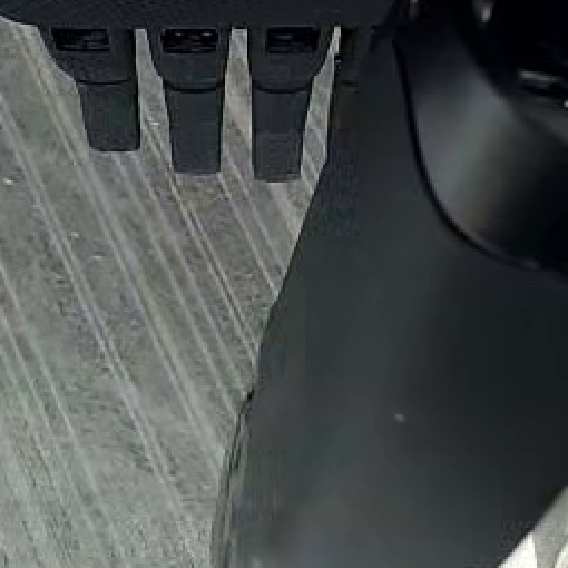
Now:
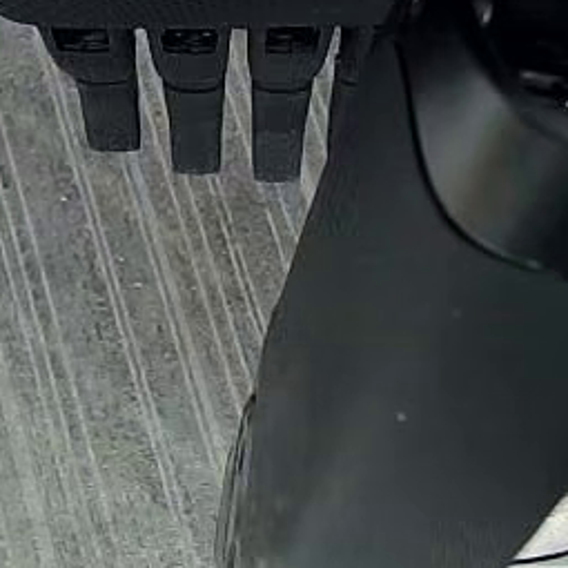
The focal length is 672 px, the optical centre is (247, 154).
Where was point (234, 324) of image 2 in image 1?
[196, 282]
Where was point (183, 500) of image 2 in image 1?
[167, 461]
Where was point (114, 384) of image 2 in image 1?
[85, 358]
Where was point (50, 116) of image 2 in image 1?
out of view
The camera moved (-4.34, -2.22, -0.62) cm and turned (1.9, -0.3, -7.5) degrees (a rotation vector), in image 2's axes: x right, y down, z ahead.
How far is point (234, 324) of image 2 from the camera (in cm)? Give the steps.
Match in image 1: (196, 282)
Lens distortion: small
Corrected for the turn = (196, 282) rotated by (-1.9, 0.3, 7.5) degrees = (181, 298)
Disparity in x = 181 - 234 = -53 px
Pixels from centre = 181 - 247 = -66 px
Depth = (focal length × move right - pixels from centre × move ahead) / disparity = (672 × (-4.34) - (-66) × (-0.62)) / (-53) = (-2916.48 - 40.92) / (-53) = -2957.4 / (-53) = 55.8 cm
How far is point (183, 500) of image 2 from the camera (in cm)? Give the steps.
Match in image 1: (167, 461)
Lens distortion: small
Corrected for the turn = (167, 461) rotated by (-1.9, 0.3, 7.5) degrees = (128, 475)
Disparity in x = 128 - 183 = -55 px
Pixels from centre = 128 - 247 = -119 px
Depth = (focal length × move right - pixels from centre × move ahead) / disparity = (672 × (-4.34) - (-119) × (-0.62)) / (-55) = (-2916.48 - 73.78) / (-55) = -2990.26 / (-55) = 54.4 cm
